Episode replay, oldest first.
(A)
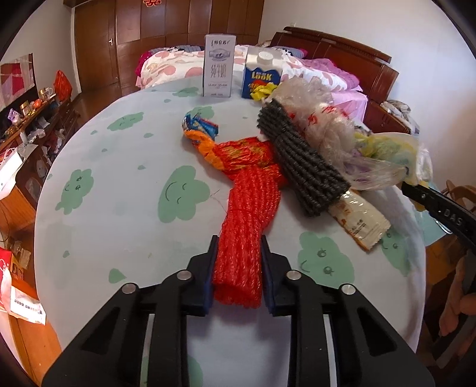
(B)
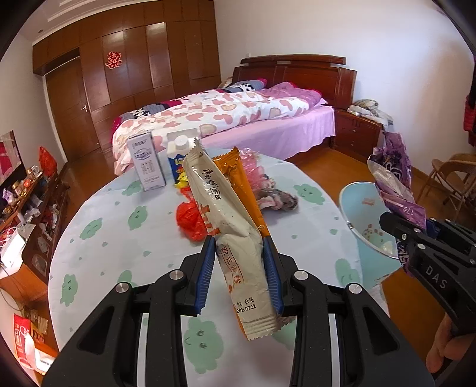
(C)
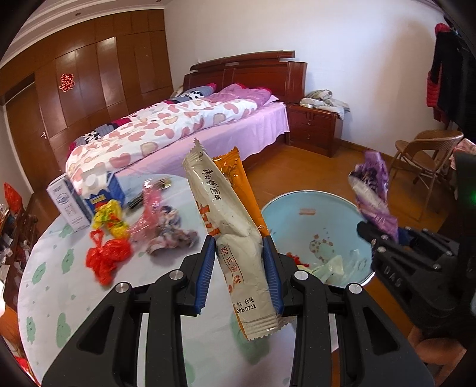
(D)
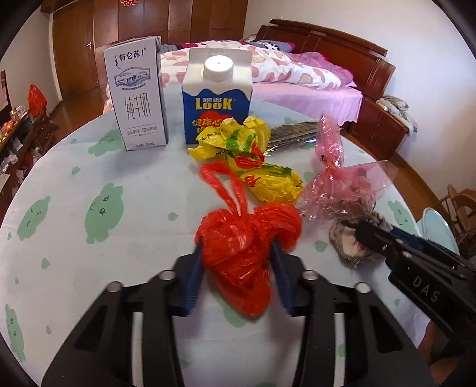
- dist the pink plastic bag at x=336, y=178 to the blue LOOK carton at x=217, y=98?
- 0.141 meters
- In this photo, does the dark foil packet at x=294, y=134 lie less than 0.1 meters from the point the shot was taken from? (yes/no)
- no
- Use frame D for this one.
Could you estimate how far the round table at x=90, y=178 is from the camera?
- 0.156 meters
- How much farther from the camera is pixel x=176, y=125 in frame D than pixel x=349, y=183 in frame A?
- 0.093 meters
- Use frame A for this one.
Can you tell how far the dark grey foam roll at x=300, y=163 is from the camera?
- 0.148 meters
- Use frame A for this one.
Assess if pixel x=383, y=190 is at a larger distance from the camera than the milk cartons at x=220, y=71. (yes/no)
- no
